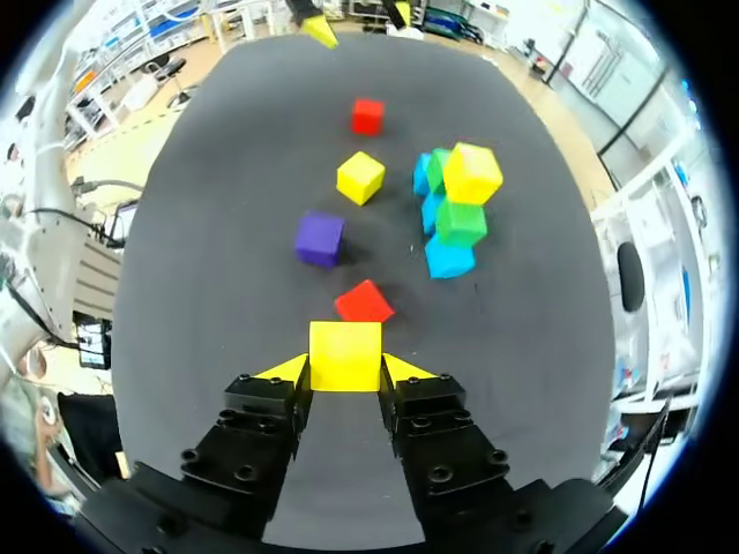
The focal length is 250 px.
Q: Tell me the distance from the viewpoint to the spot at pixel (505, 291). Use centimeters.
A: approximately 20.7 centimeters
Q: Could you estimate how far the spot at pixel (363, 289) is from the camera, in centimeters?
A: approximately 16.8 centimeters
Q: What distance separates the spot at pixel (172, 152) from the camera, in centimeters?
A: approximately 23.5 centimeters
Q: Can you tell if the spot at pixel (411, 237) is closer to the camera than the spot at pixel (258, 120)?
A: yes
